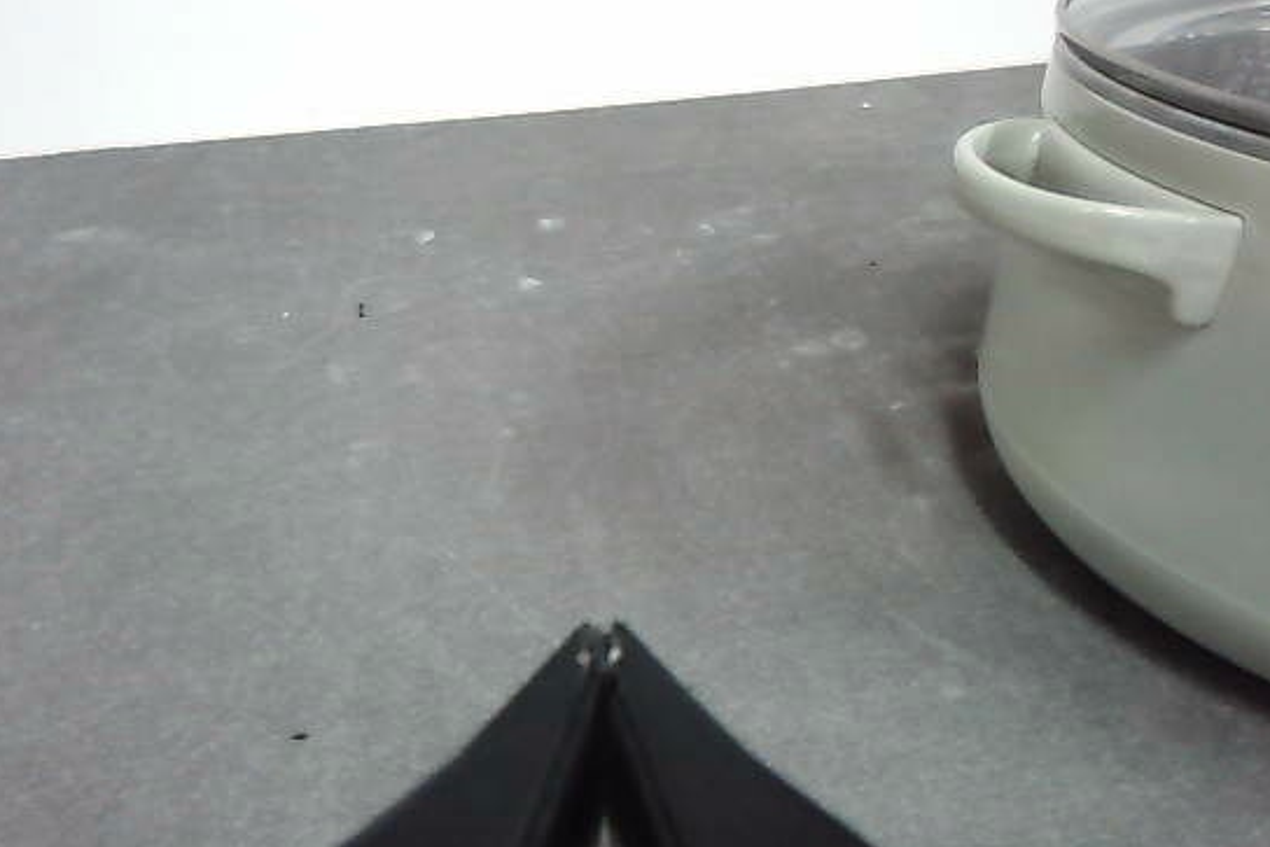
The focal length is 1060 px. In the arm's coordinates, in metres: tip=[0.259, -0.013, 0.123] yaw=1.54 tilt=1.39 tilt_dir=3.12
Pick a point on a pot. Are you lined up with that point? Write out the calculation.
Pot: at (1156, 337)
Going straight down, the gripper lands: below the picture
Offset right in the picture ≈ 0.123 m
Offset up in the picture ≈ 0.118 m
Picture right, in the arm's axes = (cos(yaw), sin(yaw)) = (cos(1.54), sin(1.54)) = (0.031, 1.000)
Picture up, in the arm's axes = (-sin(yaw), cos(yaw)) = (-1.000, 0.031)
Move = offset right · picture right + offset up · picture up = 0.123 · (0.031, 1.000) + 0.118 · (-1.000, 0.031) = (-0.114, 0.127) m
Target = tip + move = (0.259, -0.013) + (-0.114, 0.127) = (0.145, 0.114) m
Length of the move = √((-0.114)² + 0.127²) = 0.171 m
Lined up (within 0.02 m)? 0.171 ≥ 0.02, so no
